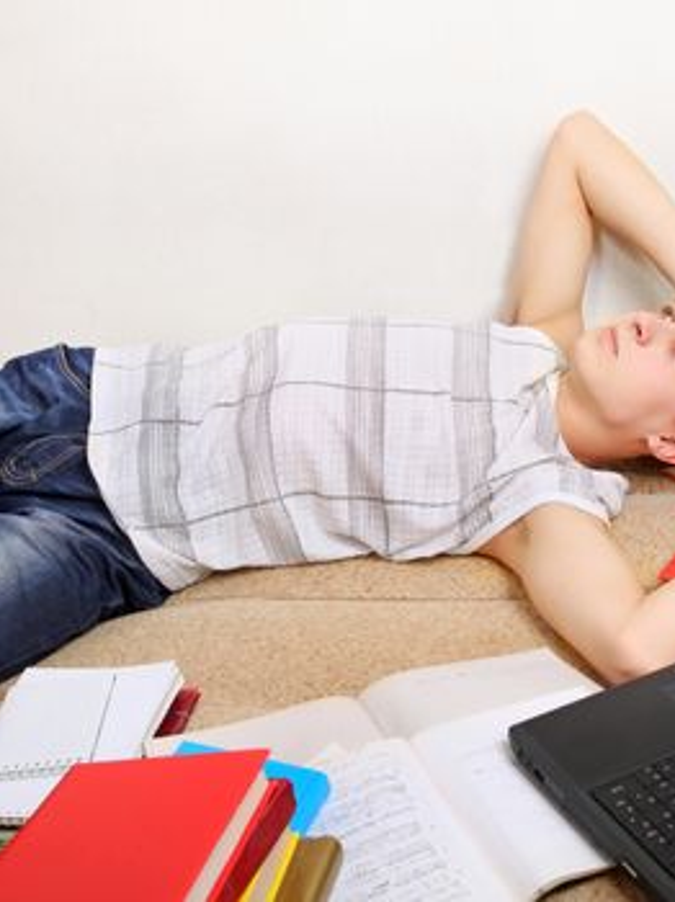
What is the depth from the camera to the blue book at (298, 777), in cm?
98.3
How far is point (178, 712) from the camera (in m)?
1.176
